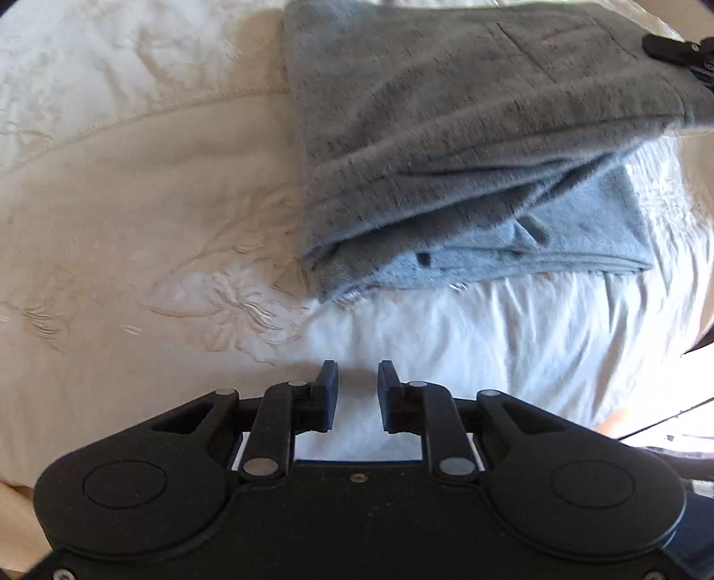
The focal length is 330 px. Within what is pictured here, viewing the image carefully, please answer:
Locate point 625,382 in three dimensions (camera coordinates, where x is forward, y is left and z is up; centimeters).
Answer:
(23.6, -25.4, -8.5)

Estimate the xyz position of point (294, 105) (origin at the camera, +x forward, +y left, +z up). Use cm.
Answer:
(18.1, 4.3, 11.9)

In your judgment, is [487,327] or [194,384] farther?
[487,327]

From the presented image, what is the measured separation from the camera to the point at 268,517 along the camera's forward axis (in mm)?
46

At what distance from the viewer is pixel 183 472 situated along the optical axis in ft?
0.173

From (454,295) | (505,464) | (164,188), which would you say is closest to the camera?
(505,464)

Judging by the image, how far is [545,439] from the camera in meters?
0.063

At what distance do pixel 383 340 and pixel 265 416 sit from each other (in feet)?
0.358

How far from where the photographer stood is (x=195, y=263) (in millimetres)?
168

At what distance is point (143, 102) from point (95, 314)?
15.0 cm

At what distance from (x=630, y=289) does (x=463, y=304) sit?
20.0 centimetres

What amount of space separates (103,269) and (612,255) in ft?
1.173

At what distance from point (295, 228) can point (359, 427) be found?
118mm

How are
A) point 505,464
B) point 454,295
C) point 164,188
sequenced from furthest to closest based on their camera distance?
point 454,295
point 164,188
point 505,464

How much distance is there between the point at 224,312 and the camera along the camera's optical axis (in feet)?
0.548

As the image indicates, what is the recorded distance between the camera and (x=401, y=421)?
0.105m

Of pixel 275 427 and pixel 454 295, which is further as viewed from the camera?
pixel 454 295

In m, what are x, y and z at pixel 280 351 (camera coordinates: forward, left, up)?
(0.170, 0.044, -0.031)

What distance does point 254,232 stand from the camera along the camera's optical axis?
17.6cm

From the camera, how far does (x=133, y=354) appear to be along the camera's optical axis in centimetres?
15.3

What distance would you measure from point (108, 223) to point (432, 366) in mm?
208

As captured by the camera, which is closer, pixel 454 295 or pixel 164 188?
pixel 164 188

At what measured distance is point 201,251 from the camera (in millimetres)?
171
